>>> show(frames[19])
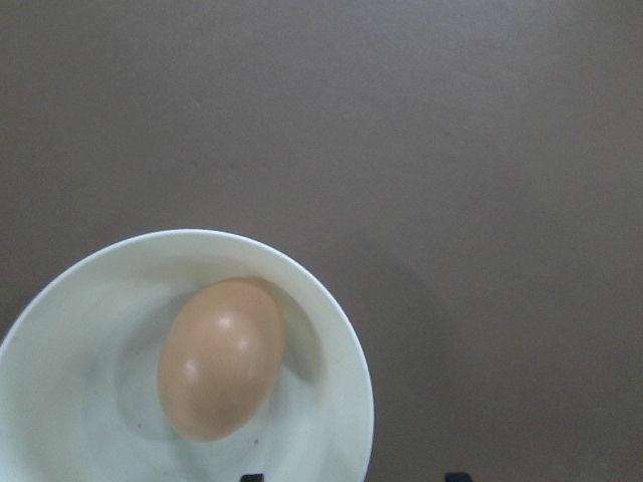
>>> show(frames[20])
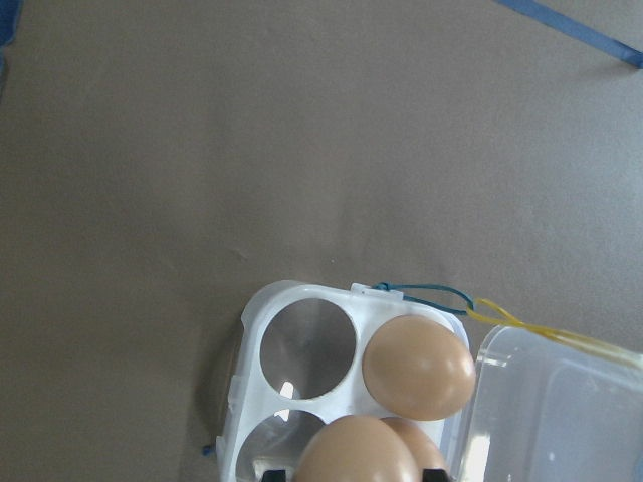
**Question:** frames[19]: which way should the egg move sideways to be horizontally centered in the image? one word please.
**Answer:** Right.

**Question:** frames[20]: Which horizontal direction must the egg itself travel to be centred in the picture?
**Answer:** Left.

